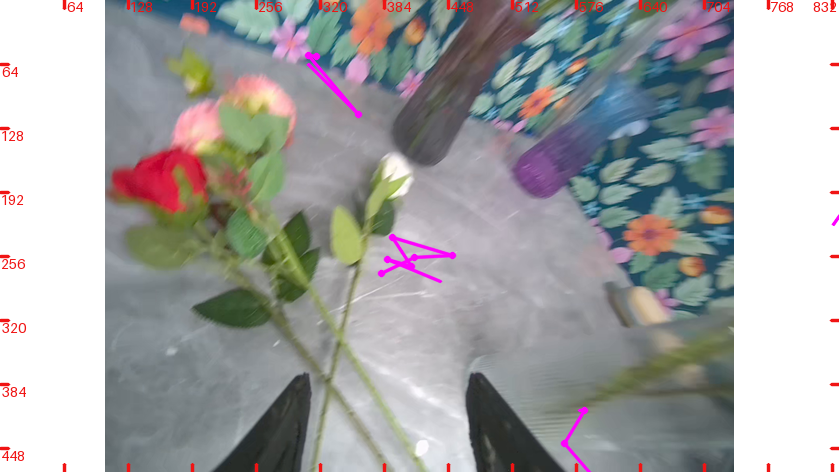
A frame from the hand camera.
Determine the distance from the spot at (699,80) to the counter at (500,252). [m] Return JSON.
{"value_m": 0.574}

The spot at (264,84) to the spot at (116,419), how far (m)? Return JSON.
{"value_m": 0.282}

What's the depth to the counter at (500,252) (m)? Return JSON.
{"value_m": 0.442}

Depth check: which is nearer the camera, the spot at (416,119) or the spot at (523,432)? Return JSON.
{"value": "spot at (523,432)"}

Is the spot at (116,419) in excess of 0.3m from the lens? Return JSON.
{"value": false}

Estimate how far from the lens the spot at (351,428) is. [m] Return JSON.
{"value_m": 0.211}

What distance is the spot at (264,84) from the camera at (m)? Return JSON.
{"value_m": 0.259}

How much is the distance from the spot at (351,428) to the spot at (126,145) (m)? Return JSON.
{"value_m": 0.314}

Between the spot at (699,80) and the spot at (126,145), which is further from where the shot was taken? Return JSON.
{"value": "spot at (699,80)"}

